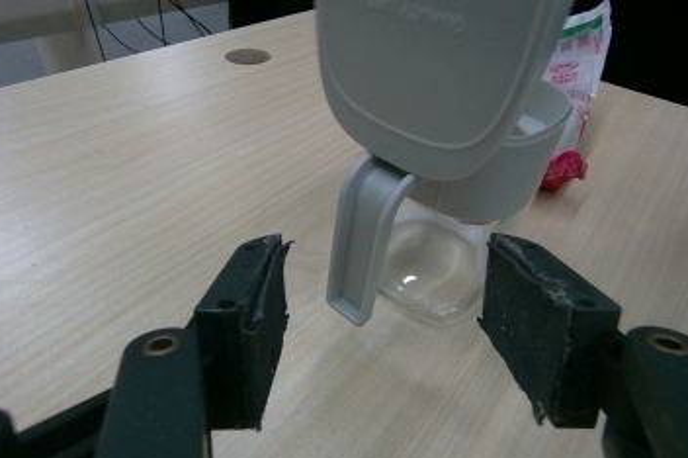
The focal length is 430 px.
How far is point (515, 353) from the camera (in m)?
0.091
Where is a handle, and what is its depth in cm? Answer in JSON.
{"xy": [358, 243], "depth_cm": 16.3}
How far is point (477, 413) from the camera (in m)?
0.183
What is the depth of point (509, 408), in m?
0.186
